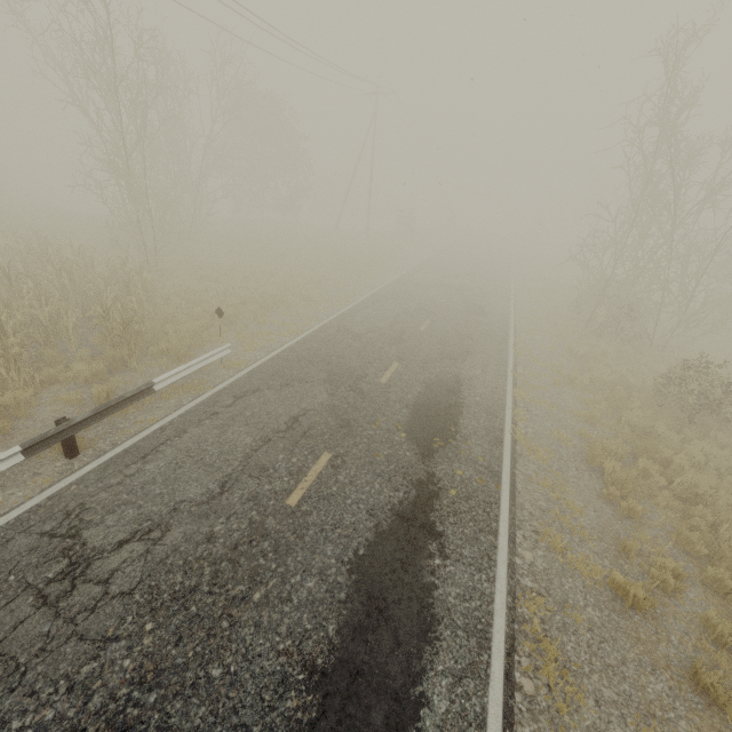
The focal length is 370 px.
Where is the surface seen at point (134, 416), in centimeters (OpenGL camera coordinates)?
(-523, -115, -827)

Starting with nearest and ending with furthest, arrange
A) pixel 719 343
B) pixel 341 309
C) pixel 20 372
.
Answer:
pixel 20 372 < pixel 341 309 < pixel 719 343

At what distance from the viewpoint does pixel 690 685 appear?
499 cm

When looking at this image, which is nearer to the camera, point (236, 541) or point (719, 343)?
point (236, 541)

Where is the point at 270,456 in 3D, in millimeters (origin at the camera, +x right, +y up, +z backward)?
(-1917, -1825, -7348)

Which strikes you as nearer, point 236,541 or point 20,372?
point 236,541

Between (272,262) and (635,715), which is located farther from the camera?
(272,262)

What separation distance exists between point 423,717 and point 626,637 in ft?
11.4

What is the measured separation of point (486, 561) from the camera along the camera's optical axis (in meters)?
6.05

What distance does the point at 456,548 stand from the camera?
6.15 metres

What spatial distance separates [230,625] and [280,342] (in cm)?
917

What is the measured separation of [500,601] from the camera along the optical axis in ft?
18.0

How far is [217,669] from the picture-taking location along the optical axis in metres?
4.18

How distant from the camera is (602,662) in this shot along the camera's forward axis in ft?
16.7

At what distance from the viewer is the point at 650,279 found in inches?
621

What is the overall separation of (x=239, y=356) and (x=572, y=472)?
973 cm

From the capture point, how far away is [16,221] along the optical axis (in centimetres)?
2247

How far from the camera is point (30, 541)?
5.25 metres

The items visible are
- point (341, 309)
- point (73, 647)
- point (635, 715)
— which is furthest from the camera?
point (341, 309)

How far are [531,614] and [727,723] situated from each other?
242 cm

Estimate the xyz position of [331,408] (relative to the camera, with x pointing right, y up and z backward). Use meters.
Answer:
(-0.87, -1.07, -9.13)
